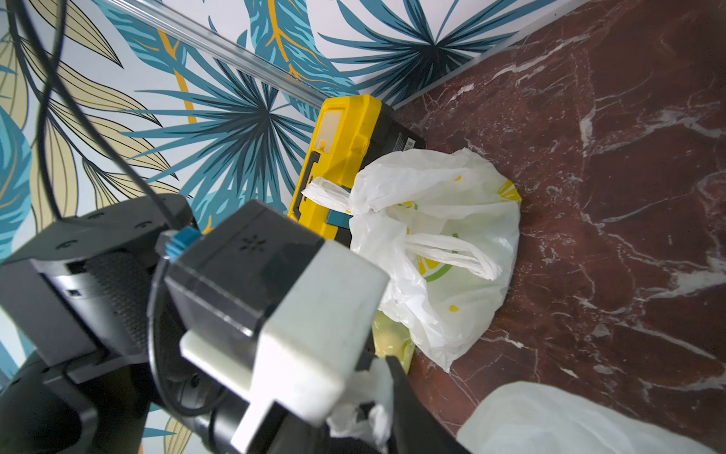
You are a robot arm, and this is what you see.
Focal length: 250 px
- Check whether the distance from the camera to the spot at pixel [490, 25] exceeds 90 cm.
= no
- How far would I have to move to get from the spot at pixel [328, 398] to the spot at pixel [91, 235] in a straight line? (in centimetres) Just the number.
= 12.9
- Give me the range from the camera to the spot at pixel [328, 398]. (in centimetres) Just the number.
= 5.1
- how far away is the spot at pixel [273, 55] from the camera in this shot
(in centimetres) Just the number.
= 58.1
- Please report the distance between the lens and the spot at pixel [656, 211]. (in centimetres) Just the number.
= 23.2
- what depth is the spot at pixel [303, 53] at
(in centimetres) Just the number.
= 56.0
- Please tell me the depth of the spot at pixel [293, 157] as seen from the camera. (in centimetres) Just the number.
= 67.2
